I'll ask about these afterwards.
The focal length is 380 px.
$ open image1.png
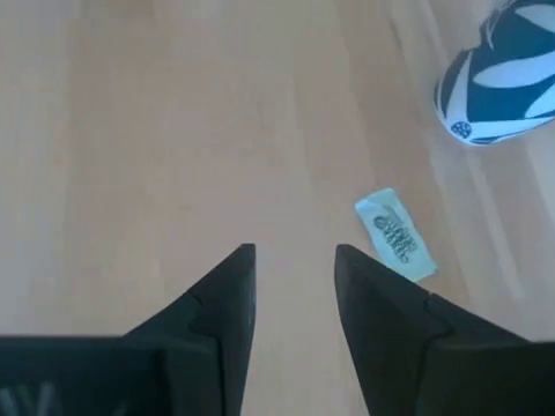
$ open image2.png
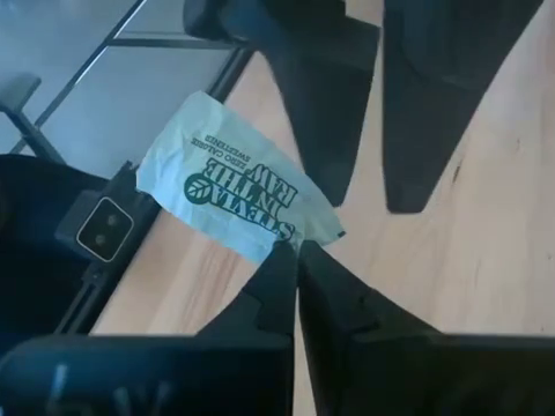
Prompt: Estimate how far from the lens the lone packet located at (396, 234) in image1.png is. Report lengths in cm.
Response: About 24.5 cm from the camera.

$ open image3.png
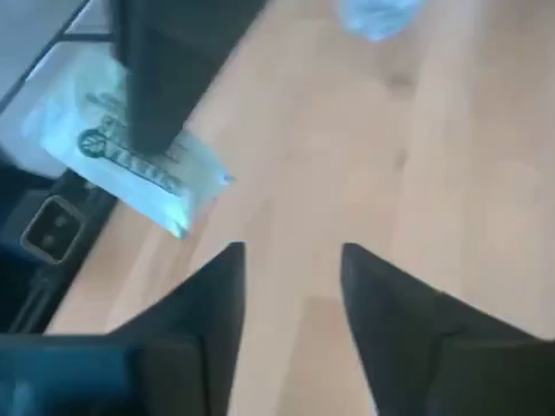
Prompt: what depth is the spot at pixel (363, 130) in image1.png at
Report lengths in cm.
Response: Approximately 26.6 cm.

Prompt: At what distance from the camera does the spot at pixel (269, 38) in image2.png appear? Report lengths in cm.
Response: That's 13.3 cm.

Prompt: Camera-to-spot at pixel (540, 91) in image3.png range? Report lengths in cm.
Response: Estimated at 31.7 cm.

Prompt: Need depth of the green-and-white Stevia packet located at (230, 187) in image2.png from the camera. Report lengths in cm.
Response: It's about 11.0 cm away.

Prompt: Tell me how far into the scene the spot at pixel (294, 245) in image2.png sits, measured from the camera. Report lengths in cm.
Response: I'd estimate 10.6 cm.

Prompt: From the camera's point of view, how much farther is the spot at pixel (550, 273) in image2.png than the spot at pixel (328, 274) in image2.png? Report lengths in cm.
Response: Roughly 15.7 cm farther from the camera.

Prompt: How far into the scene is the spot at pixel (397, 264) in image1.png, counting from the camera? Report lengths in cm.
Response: That's 23.8 cm.

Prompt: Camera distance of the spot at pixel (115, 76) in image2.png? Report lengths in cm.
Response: That's 185.4 cm.

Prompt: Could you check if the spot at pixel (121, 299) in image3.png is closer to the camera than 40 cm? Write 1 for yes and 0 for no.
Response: 1

